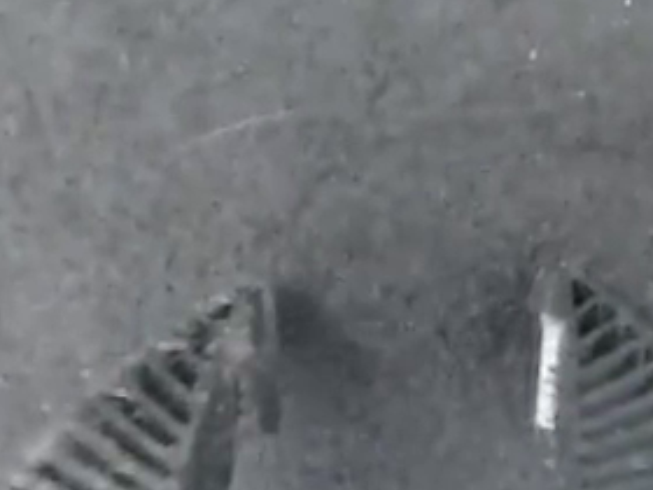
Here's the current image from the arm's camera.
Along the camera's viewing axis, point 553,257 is 12.0 centimetres out.
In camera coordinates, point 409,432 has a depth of 12.5 centimetres.
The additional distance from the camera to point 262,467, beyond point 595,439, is 2.9 centimetres.
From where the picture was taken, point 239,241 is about 12.2 centimetres away.
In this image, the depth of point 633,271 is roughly 12.0 centimetres.
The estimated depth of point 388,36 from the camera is 11.6 centimetres.
